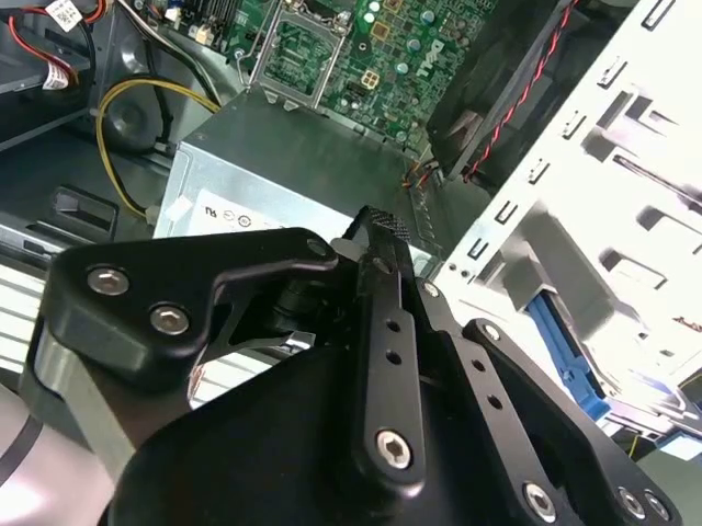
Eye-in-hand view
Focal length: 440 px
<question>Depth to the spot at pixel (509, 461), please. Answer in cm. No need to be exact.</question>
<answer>The spot at pixel (509, 461) sits about 7 centimeters away.</answer>
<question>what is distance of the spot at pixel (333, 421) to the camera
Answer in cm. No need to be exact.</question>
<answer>Around 7 centimeters.</answer>
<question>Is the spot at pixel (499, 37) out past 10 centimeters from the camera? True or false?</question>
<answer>True</answer>
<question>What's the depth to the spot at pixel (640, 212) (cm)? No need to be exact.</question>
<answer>Somewhere near 37 centimeters.</answer>
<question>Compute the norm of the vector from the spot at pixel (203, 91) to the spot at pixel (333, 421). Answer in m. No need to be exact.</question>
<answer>Close to 0.31 meters.</answer>
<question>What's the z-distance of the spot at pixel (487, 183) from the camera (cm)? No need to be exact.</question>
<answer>About 20 centimeters.</answer>
